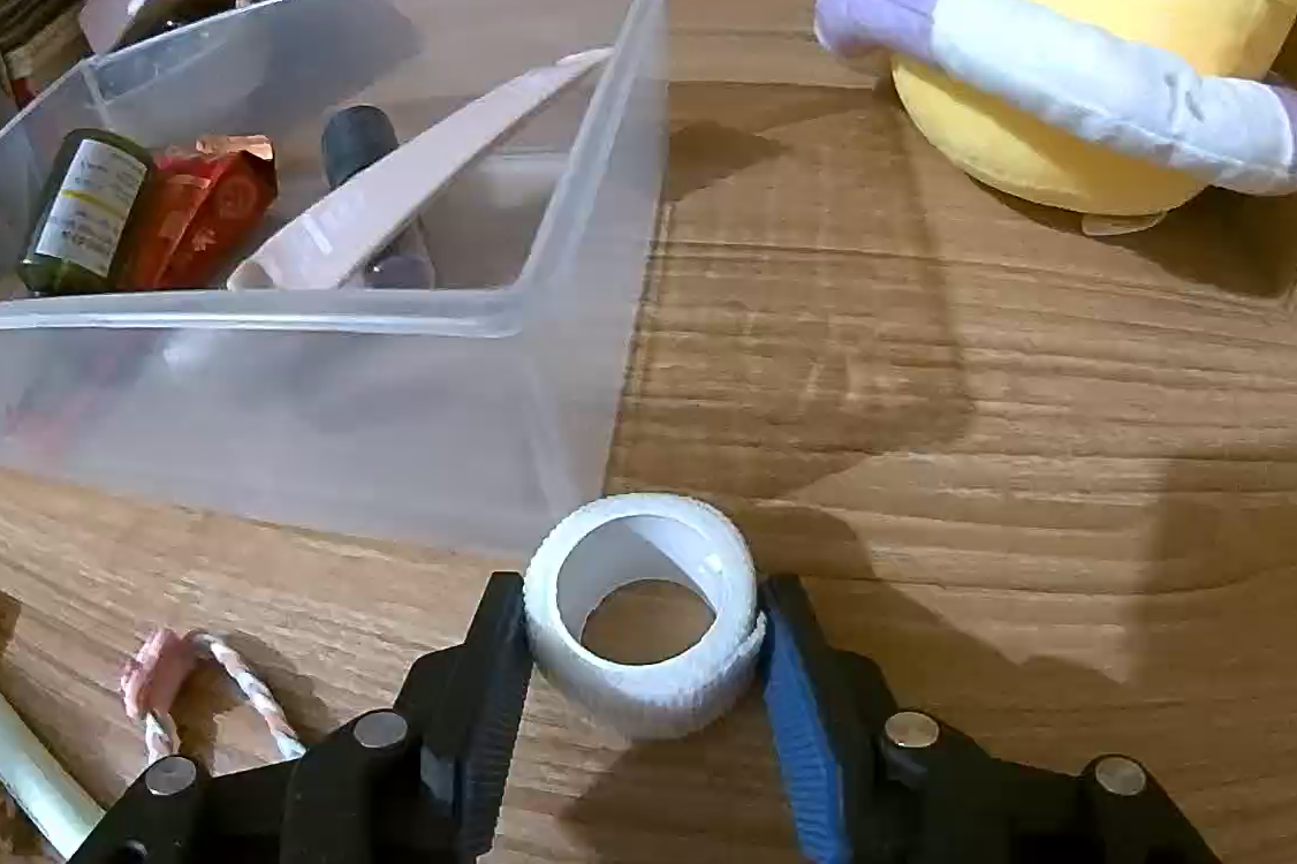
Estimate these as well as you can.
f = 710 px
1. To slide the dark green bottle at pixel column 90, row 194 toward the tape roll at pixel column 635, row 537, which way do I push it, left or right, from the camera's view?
Right.
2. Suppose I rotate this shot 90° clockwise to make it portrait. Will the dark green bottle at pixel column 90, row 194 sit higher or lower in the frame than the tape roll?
Higher.
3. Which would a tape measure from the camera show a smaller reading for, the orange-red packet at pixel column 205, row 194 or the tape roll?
The tape roll.
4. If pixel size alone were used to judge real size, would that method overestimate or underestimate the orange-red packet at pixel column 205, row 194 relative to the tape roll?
Underestimate.
